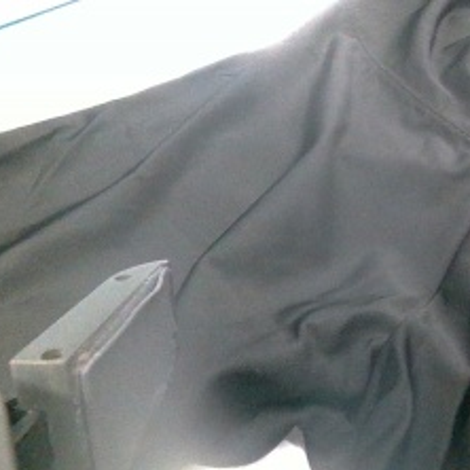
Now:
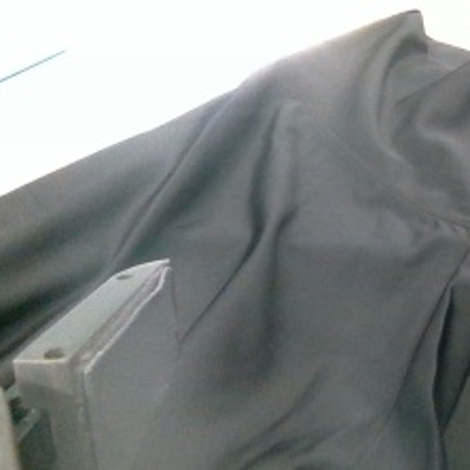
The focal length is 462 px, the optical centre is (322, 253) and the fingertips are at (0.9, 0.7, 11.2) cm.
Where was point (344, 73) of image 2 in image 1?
[398, 18]
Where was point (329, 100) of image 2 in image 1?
[383, 40]
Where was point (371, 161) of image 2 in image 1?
[422, 92]
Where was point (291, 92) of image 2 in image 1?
[348, 30]
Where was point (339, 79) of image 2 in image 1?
[394, 23]
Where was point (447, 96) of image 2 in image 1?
out of view
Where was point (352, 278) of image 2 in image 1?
[399, 186]
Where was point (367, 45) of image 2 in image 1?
out of view
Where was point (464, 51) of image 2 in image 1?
out of view
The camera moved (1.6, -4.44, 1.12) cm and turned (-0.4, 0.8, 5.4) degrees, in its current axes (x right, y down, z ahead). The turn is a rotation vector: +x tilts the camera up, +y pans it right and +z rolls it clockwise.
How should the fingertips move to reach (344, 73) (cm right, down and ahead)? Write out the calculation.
Match in image 1: (398, 18)
Lens distortion: small
Corrected for the turn = (398, 18) rotated by (0.4, -0.8, -5.4) degrees = (369, 9)
Shift in y = 9 − 73 = -64 px
Pixels from centre = 9 − 253 = -244 px
Depth = (focal length × move down − pixels from centre × move ahead) / shift = (462 × (-4.44) − (-244) × 1.12) / (-64) = (-2051.28 − (-273.28)) / (-64) = -1778 / (-64) = 27.8 cm
Right of the camera = (x − centre x) × depth / focal length = (344 − 322) × 27.8 / 462 = 1.3 cm
Down from the camera = (y − centre y) × depth / focal length = (73 − 253) × 27.8 / 462 = -10.8 cm
From the fingertips = (right, down, depth) − fingertips = (1.3, -10.8, 27.8) − (0.9, 0.7, 11.2) = (0.4, -11.5, 16.6) cm
Would the fingertips close on that exact spot? no
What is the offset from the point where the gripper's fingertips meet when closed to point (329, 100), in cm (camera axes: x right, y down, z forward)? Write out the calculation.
Match in image 1: (383, 40)
Lens distortion: small
Corrected for the turn = (383, 40) rotated by (0.4, -0.8, -5.4) degrees = (356, 32)
Shift in y = 32 − 100 = -68 px
Pixels from centre = 32 − 253 = -221 px
Depth = (focal length × move down − pixels from centre × move ahead) / shift = (462 × (-4.44) − (-221) × 1.12) / (-68) = (-2051.28 − (-247.52)) / (-68) = -1803.76 / (-68) = 26.5 cm
Right of the camera = (x − centre x) × depth / focal length = (329 − 322) × 26.5 / 462 = 0.4 cm
Down from the camera = (y − centre y) × depth / focal length = (100 − 253) × 26.5 / 462 = -8.8 cm
From the fingertips = (right, down, depth) − fingertips = (0.4, -8.8, 26.5) − (0.9, 0.7, 11.2) = (-0.5, -9.5, 15.3) cm
Would the fingertips close on that exact spot? no
